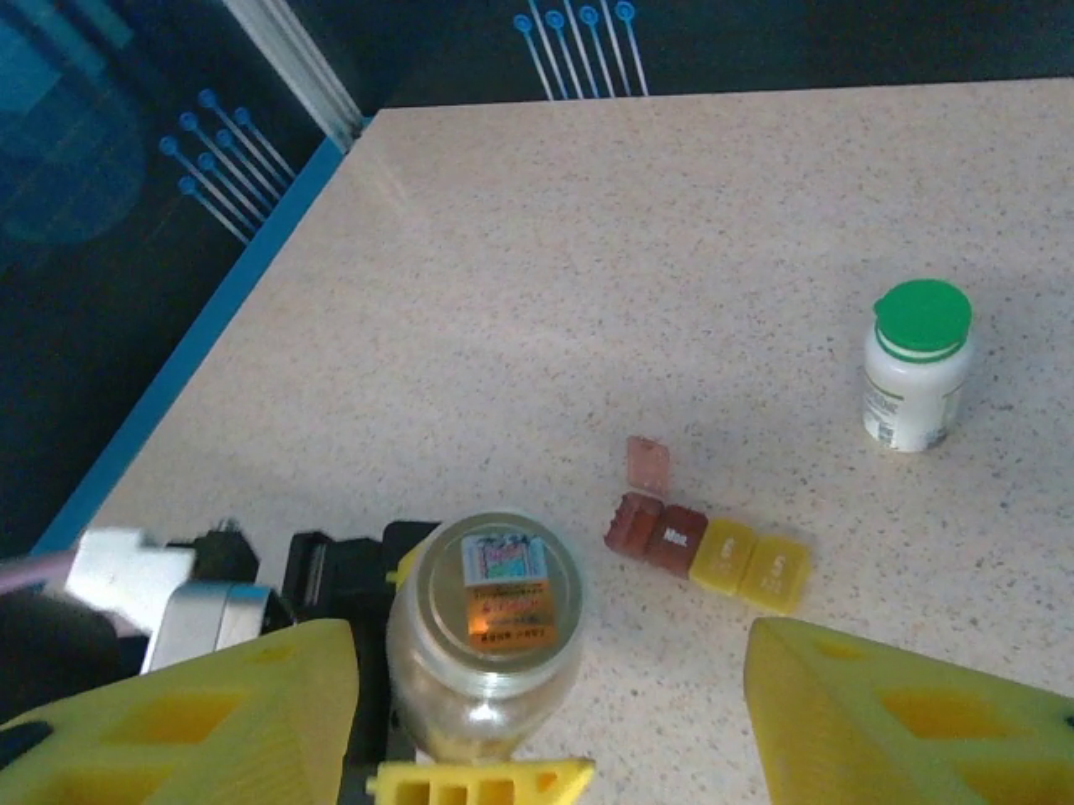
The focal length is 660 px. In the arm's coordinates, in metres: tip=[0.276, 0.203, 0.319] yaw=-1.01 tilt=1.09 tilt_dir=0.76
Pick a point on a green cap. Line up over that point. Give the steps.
Green cap: at (923, 316)
Going straight down, the gripper lands at: (765, 793)
Gap right in the image ≈ 0.119 m
Gap up in the image ≈ 0.187 m
Image right, in the arm's axes = (cos(yaw), sin(yaw)) = (cos(-1.01), sin(-1.01)) = (0.532, -0.847)
Image up, in the arm's axes = (-sin(yaw), cos(yaw)) = (0.847, 0.532)
Move = gap right * image right + gap up * image up = 0.119 * (0.532, -0.847) + 0.187 * (0.847, 0.532) = (0.222, -0.001) m
Goal = tip + move = (0.276, 0.203) + (0.222, -0.001) = (0.498, 0.202) m
Length of the move = sqrt(0.222^2 + (-0.001)^2) = 0.222 m
Lined up before moving (within 0.02 m)? 0.222 >= 0.02, so no
